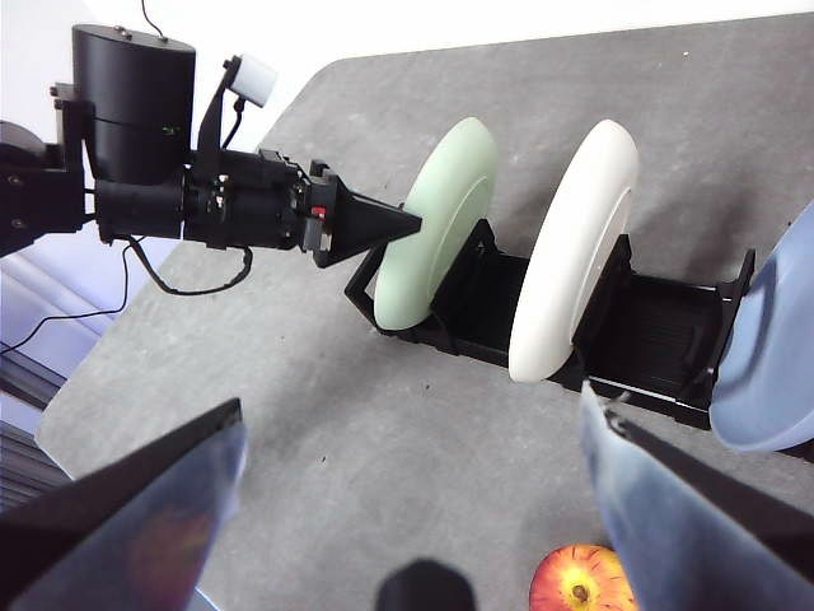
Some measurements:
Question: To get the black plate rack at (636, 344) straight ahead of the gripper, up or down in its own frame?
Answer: down

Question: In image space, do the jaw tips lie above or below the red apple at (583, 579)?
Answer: above

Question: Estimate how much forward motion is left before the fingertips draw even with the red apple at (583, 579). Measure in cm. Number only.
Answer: 15.0

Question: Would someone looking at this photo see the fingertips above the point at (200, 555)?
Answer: yes

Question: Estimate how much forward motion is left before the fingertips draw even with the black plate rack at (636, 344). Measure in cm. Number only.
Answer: 31.3

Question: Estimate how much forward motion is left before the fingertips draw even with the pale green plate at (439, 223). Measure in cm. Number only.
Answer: 31.1

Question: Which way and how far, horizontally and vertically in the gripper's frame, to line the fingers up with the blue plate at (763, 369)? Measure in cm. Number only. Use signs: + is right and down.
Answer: [24.3, 11.7]

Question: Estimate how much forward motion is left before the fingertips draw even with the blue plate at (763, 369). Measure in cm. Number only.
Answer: 24.4

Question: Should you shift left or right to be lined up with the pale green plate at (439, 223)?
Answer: right

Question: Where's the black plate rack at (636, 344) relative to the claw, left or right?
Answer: right

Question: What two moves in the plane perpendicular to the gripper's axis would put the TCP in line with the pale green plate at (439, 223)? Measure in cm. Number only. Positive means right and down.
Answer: [1.8, 2.8]

